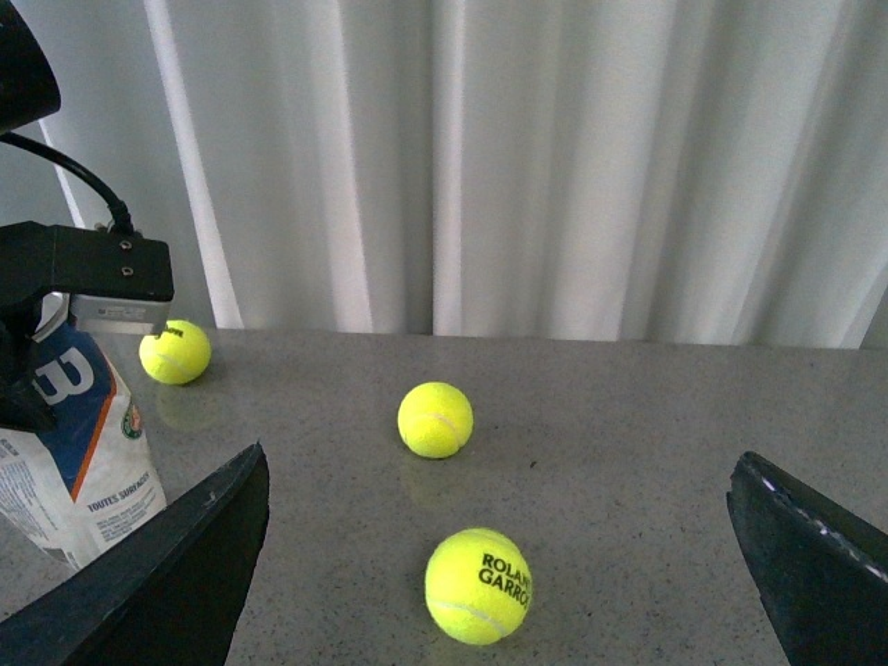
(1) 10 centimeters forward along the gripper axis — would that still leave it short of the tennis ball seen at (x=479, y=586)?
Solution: yes
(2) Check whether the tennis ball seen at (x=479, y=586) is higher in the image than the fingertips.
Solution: no
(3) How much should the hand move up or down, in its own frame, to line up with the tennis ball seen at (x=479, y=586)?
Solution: down by 22.4 centimeters
